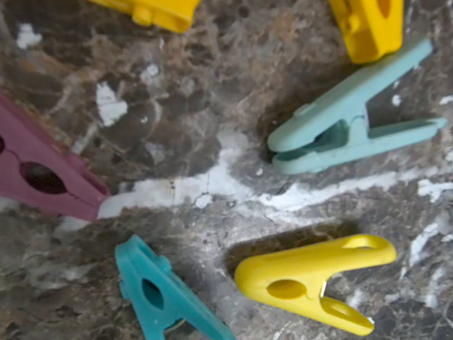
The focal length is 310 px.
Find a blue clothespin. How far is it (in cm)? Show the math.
Location: (328, 136)
Opposite edges: (344, 80), (367, 156)
Apparent size = √((367 − 344)² + (156 − 80)²) = 79 px
Actual size ≈ 2.4 cm
Depth = focal length × actual size ÷ apparent size = 310 × 2.4 ÷ 79 = 9.4 cm
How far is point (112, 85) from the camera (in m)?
0.09
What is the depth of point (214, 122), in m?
0.10
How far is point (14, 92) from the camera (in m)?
0.08
